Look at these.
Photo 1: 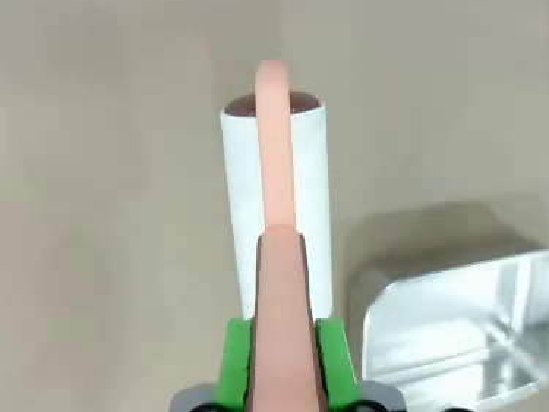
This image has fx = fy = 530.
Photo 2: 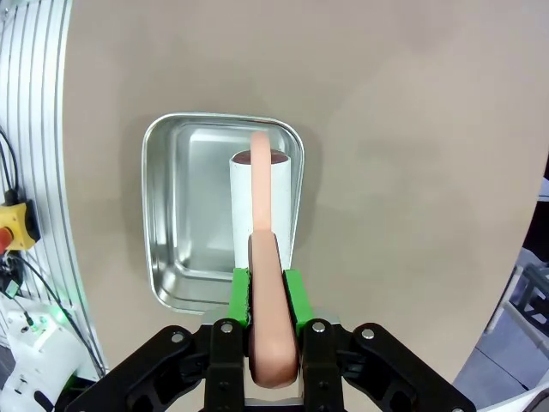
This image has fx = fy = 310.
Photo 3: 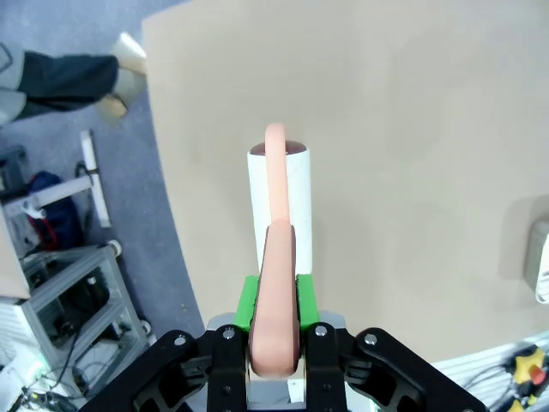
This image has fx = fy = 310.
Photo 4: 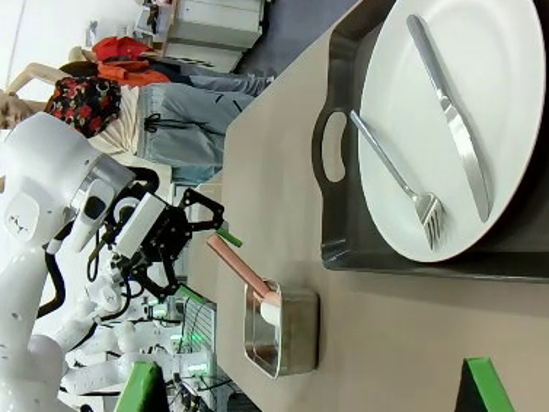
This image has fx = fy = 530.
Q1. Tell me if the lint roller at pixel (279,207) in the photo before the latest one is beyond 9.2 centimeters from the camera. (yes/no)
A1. Yes.

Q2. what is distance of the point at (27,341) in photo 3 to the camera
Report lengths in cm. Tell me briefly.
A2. Roughly 87.0 centimeters from the viewpoint.

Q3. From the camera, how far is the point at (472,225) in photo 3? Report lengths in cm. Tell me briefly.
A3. Somewhere near 37.1 centimeters.

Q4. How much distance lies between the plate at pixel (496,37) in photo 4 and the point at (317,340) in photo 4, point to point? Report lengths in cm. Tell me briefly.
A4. ~43.7 centimeters

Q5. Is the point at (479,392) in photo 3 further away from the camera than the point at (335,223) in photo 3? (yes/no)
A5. Yes.

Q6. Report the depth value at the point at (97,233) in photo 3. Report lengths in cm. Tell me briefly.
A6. Depth: 149.8 centimeters.

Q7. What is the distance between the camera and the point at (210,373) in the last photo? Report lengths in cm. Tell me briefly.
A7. The point at (210,373) in the last photo sits about 215.3 centimeters away.

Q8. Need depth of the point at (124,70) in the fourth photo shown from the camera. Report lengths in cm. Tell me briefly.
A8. That's 372.8 centimeters.

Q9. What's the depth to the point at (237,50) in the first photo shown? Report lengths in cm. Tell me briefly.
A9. About 32.2 centimeters.

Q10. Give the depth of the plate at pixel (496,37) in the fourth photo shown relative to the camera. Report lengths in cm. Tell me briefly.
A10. Roughly 35.5 centimeters.

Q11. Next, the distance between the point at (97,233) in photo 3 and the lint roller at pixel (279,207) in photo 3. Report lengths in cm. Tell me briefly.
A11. I'd say 162.9 centimeters.

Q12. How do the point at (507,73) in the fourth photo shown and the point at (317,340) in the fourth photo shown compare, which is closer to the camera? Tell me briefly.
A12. Closer: the point at (507,73) in the fourth photo shown

